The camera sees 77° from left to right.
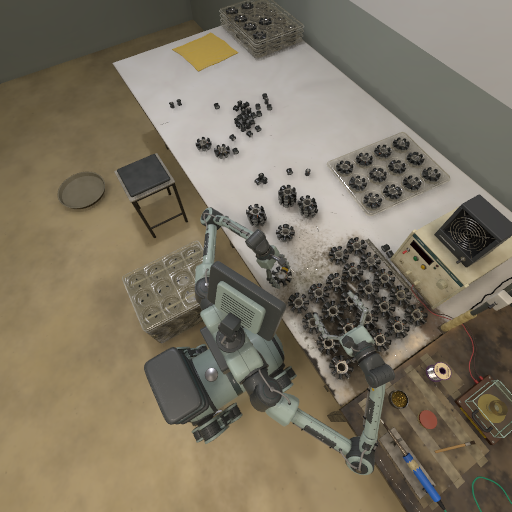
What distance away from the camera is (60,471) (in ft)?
5.613

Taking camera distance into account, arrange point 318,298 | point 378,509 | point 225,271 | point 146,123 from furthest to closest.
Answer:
point 146,123 > point 378,509 > point 318,298 > point 225,271

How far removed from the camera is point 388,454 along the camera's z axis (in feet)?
3.527

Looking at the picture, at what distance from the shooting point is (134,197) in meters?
2.009

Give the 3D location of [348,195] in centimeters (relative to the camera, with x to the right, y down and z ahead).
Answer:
(46.1, -30.1, 158.5)

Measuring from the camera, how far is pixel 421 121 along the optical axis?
1766mm

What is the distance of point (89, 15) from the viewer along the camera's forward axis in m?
3.237

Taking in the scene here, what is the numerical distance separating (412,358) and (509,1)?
4.580 ft

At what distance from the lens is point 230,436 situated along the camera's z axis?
1772 millimetres

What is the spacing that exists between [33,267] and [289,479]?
2.171 metres

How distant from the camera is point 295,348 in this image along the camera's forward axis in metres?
1.988

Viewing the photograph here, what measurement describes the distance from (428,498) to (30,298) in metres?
2.440

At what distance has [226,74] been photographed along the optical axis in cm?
205.4

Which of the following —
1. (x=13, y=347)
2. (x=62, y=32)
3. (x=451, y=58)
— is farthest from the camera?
(x=62, y=32)

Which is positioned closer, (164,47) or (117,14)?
(164,47)

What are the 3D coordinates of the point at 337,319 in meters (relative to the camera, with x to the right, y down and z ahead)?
(0.328, 0.256, 1.282)

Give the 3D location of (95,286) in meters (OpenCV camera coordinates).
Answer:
(-1.113, 0.211, 2.207)

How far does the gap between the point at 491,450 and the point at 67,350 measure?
2.194m

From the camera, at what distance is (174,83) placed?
6.631ft

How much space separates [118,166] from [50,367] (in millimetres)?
1640

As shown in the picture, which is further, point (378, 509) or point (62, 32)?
point (62, 32)

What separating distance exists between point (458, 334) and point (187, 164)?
148.1 cm

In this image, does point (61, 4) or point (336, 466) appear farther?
point (61, 4)
